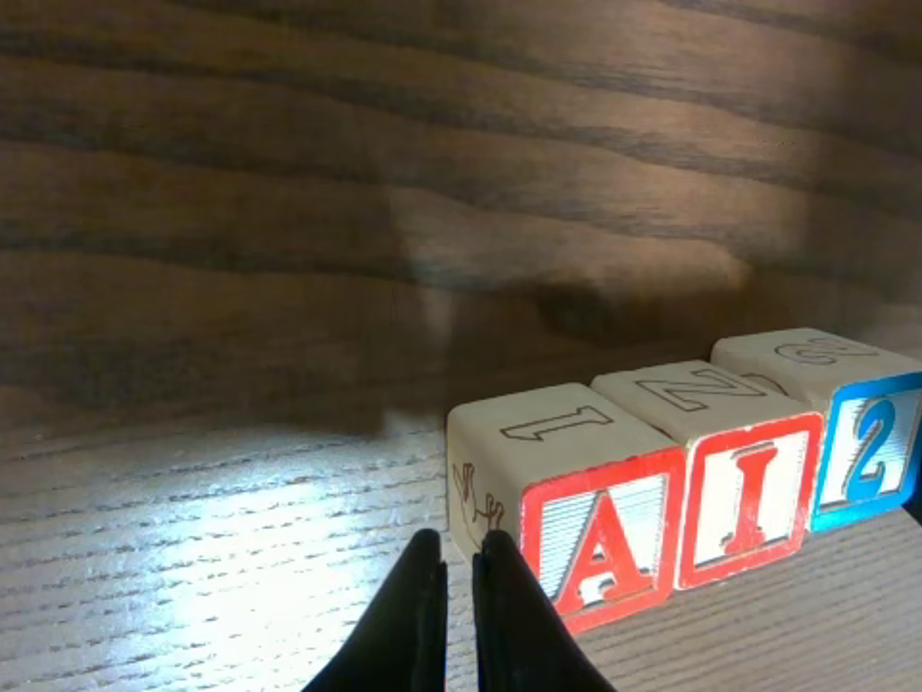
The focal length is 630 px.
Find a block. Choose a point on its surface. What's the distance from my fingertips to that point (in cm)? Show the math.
Where the fingertips would meet: at (450, 567), depth ≈ 9.5 cm
Block: at (867, 385), depth ≈ 11.2 cm
Forward = object depth − fingertip depth = 11.2 − 9.5 = 1.7 cm
Right of the fingertips ≈ 7.5 cm
Down from the fingertips ≈ -2.7 cm
Straight-line distance = √(forward² + right² + down²) = √(1.7² + 7.5² + (-2.7)²) = 8.2 cm
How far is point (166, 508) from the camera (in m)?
0.100
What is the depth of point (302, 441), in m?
0.106
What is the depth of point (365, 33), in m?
0.091
